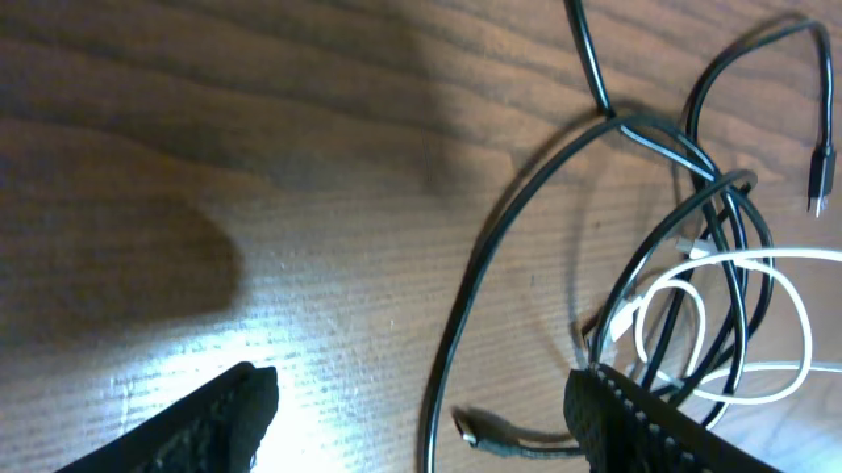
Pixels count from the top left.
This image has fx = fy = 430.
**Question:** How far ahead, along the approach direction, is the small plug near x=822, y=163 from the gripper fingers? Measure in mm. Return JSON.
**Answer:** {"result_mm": 185}

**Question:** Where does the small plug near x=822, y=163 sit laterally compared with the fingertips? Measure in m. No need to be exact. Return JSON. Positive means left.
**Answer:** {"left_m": -0.25}

